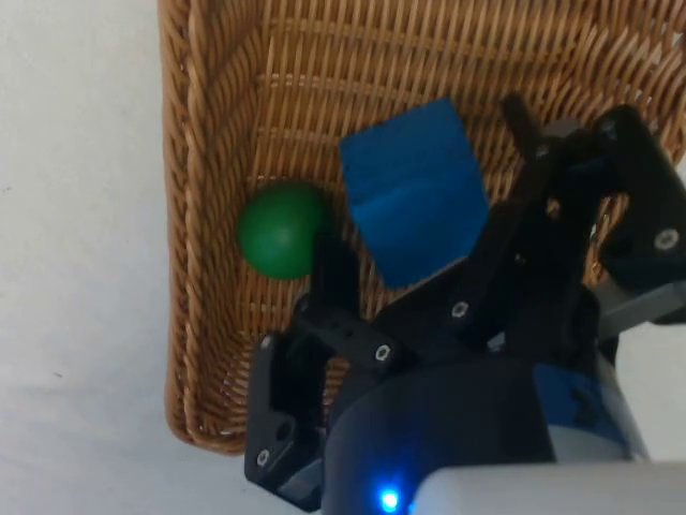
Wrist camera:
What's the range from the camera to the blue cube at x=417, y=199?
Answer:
243 millimeters
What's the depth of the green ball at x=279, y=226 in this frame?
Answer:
273 millimeters
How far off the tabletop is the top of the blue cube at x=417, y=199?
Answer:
71 millimeters
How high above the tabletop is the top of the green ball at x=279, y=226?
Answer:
54 millimeters
